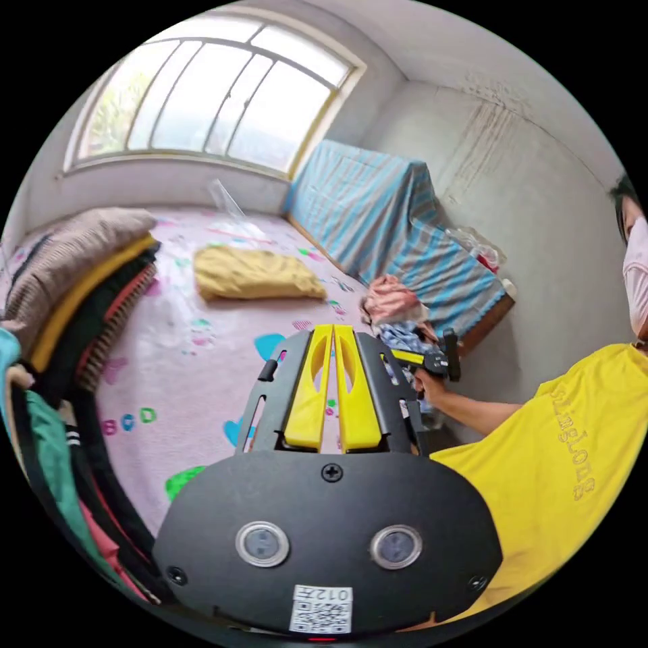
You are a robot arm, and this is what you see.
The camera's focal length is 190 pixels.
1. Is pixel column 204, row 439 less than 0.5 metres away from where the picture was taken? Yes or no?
Yes.
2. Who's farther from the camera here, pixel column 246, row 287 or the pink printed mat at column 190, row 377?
pixel column 246, row 287
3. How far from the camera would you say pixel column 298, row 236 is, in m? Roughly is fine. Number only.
1.78
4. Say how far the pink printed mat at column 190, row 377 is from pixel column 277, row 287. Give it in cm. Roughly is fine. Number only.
48
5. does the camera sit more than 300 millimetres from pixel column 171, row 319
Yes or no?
Yes.
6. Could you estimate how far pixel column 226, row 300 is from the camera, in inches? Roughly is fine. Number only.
27
